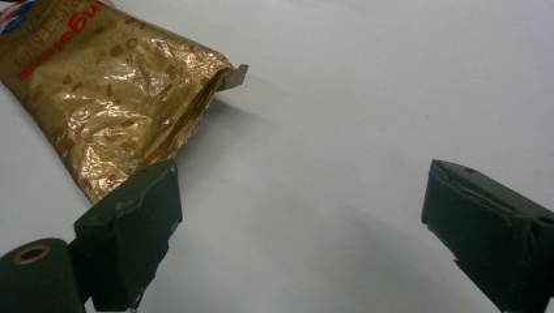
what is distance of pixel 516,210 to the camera 0.062 m
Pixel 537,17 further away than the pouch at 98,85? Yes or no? Yes
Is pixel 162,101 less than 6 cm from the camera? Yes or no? No
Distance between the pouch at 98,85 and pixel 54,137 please 0.032 m
